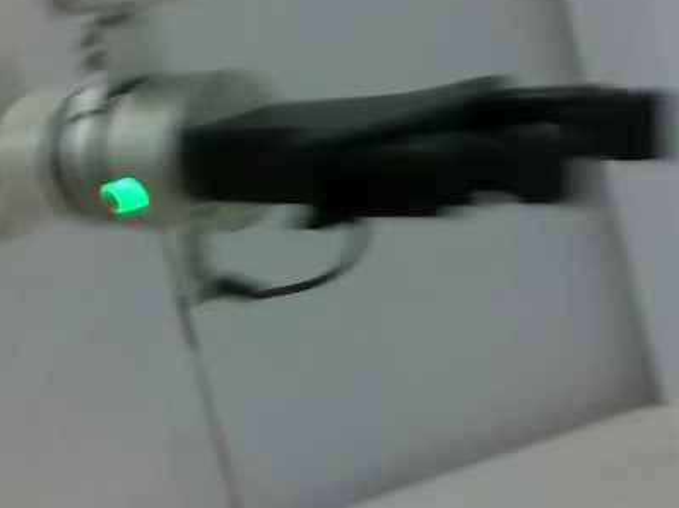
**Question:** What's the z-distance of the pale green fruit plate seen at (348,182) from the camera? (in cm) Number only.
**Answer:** no pale green fruit plate in view

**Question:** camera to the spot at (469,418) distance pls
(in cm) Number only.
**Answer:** 88.3

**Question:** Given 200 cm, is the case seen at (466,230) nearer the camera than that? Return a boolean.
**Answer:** not in frame

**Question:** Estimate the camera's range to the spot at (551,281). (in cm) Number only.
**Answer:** 89.2

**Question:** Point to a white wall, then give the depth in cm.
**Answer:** (409,366), 86.7 cm

